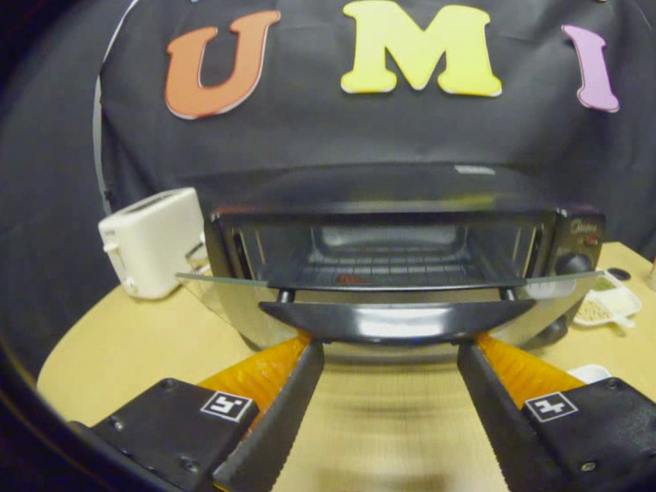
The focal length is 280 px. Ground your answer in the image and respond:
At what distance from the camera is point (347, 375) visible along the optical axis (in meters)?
0.277

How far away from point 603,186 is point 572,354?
0.622m

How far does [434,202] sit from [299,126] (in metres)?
0.453

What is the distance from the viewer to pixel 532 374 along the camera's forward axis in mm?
80

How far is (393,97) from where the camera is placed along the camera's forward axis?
19.32 inches

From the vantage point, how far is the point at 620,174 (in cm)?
43.7

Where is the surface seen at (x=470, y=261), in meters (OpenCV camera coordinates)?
(0.201, 0.028, 0.365)

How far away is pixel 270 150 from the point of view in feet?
1.870

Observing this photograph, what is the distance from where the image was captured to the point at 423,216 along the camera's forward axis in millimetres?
187

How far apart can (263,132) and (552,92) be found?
2.254 feet

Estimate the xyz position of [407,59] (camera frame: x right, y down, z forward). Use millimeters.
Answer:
(140, -448, 449)

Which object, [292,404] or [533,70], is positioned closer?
[292,404]

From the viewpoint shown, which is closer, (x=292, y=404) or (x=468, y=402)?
(x=292, y=404)

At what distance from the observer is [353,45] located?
1.479 feet

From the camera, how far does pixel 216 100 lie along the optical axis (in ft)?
1.747

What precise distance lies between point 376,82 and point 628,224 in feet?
2.960

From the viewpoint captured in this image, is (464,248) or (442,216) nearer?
(442,216)
